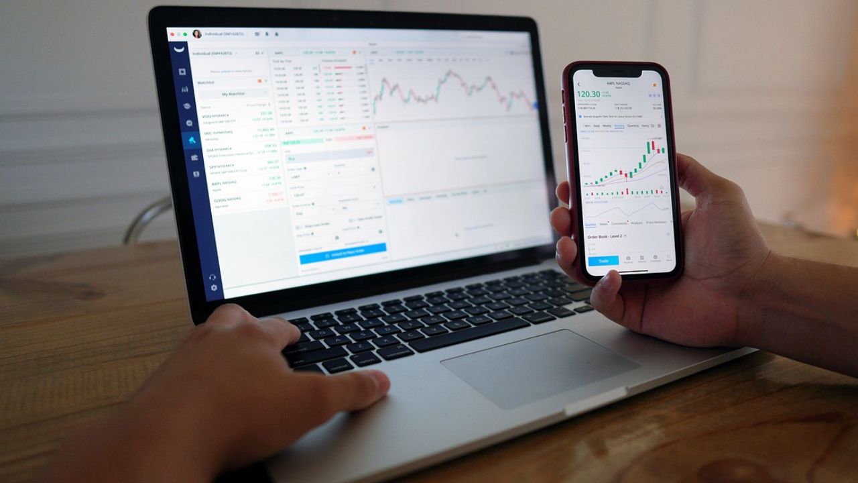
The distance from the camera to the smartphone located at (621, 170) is 45.4 cm.
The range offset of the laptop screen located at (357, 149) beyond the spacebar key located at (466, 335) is 8.9 cm.
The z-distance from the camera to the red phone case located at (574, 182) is 45.0 cm.
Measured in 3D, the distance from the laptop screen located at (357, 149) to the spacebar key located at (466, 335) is 18.4 cm.
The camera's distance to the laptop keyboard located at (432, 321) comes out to 45.6 cm.
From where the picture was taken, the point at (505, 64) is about 59.3 cm away.
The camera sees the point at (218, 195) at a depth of 46.8 cm.
